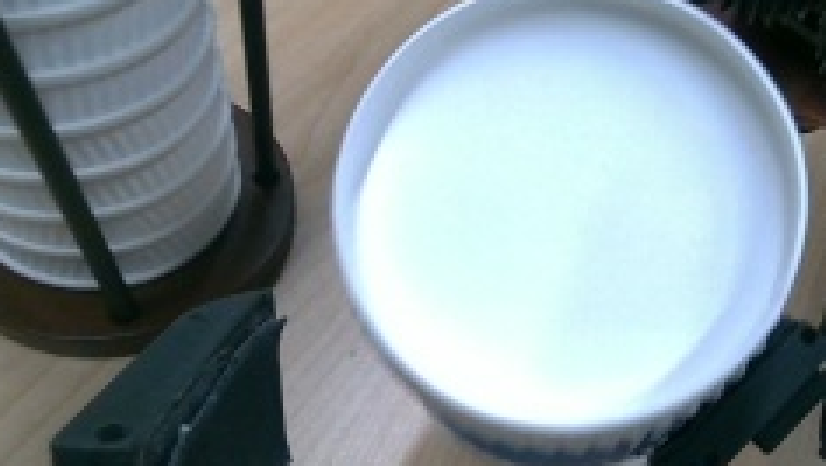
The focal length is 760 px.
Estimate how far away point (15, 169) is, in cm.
17.9
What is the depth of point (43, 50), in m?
0.155
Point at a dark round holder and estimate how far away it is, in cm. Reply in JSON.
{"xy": [57, 320], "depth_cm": 21.3}
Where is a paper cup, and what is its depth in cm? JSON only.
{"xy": [572, 176], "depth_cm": 12.5}
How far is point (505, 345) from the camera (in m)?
0.121
